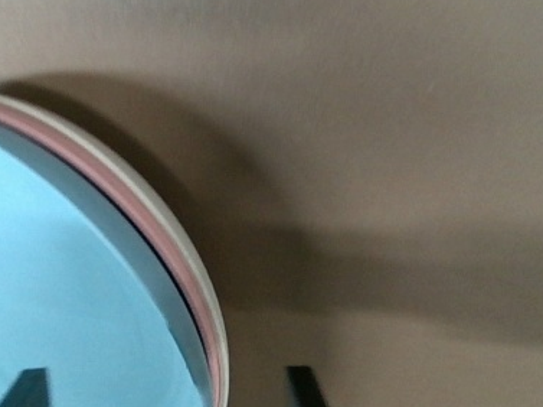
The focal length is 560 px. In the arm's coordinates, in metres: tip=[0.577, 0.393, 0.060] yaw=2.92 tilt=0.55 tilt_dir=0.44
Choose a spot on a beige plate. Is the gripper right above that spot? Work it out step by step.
Beige plate: at (219, 355)
Spot straight below the gripper: (200, 339)
Offset right in the picture ~ 0.006 m
Offset up in the picture ~ -0.008 m
Picture right, in the arm's axes = (cos(yaw), sin(yaw)) = (cos(2.92), sin(2.92)) = (-0.976, 0.220)
Picture up, in the arm's axes = (-sin(yaw), cos(yaw)) = (-0.220, -0.976)
Move = offset right * picture right + offset up * picture up = 0.006 * (-0.976, 0.220) + (-0.008) * (-0.220, -0.976) = (-0.004, 0.009) m
Goal = tip + move = (0.577, 0.393) + (-0.004, 0.009) = (0.573, 0.402) m
Length of the move = sqrt((-0.004)**2 + 0.009**2) = 0.010 m
Lined up (within 0.02 m)? 0.010 < 0.02, so yes
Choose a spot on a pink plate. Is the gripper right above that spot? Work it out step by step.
Pink plate: at (85, 156)
Spot straight below the gripper: (200, 339)
Offset right in the picture ~ -0.034 m
Offset up in the picture ~ 0.061 m
Picture right, in the arm's axes = (cos(yaw), sin(yaw)) = (cos(2.92), sin(2.92)) = (-0.976, 0.220)
Picture up, in the arm's axes = (-sin(yaw), cos(yaw)) = (-0.220, -0.976)
Move = offset right * picture right + offset up * picture up = -0.034 * (-0.976, 0.220) + 0.061 * (-0.220, -0.976) = (0.020, -0.067) m
Goal = tip + move = (0.577, 0.393) + (0.020, -0.067) = (0.597, 0.326) m
Length of the move = sqrt(0.020**2 + (-0.067)**2) = 0.070 m
Lined up (within 0.02 m)? 0.070 >= 0.02, so no
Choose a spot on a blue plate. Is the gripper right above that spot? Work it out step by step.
Blue plate: at (0, 311)
Spot straight below the gripper: (200, 339)
Offset right in the picture ~ -0.106 m
Offset up in the picture ~ -0.034 m (measured in the arm's xy plane; from this camera angle, the point appears above the landing spot)
Picture right, in the arm's axes = (cos(yaw), sin(yaw)) = (cos(2.92), sin(2.92)) = (-0.976, 0.220)
Picture up, in the arm's axes = (-sin(yaw), cos(yaw)) = (-0.220, -0.976)
Move = offset right * picture right + offset up * picture up = -0.106 * (-0.976, 0.220) + (-0.034) * (-0.220, -0.976) = (0.111, 0.010) m
Goal = tip + move = (0.577, 0.393) + (0.111, 0.010) = (0.688, 0.403) m
Length of the move = sqrt(0.111**2 + 0.010**2) = 0.111 m
Lined up (within 0.02 m)? 0.111 >= 0.02, so no
